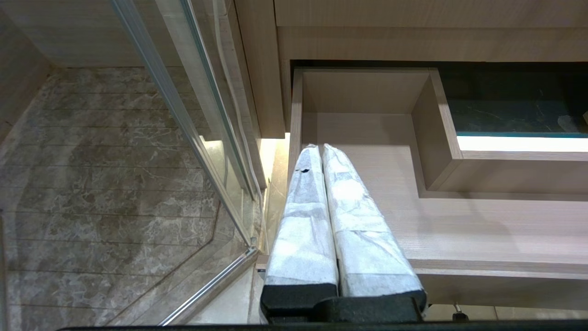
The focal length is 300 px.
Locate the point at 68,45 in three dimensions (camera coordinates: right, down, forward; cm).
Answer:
(-74.7, -41.2, 98.2)

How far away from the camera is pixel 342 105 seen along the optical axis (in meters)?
0.640

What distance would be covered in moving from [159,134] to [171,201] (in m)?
0.235

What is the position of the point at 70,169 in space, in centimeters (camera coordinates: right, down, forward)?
(-63.3, -0.3, 83.8)

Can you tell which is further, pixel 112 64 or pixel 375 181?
pixel 112 64

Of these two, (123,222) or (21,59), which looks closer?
(123,222)

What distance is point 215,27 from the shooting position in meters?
0.407

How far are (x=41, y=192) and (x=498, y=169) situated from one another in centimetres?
106.8

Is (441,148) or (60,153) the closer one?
(441,148)

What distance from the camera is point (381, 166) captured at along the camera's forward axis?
0.593 m

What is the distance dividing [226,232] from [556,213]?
0.688 m

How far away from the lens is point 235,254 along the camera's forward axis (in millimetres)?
704

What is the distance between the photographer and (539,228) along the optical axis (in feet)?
1.754

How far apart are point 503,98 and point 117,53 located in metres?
1.168

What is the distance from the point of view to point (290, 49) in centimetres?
51.1

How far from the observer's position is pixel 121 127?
916mm

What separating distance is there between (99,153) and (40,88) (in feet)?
1.274

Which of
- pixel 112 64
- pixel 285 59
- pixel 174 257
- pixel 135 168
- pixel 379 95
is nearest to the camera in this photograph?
pixel 285 59

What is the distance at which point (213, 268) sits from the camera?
2.282 ft

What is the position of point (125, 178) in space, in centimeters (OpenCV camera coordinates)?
(-47.0, 2.2, 82.6)

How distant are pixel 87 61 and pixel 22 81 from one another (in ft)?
0.635

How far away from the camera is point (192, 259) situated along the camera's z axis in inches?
28.03

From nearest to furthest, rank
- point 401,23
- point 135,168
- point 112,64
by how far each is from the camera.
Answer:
point 401,23, point 135,168, point 112,64
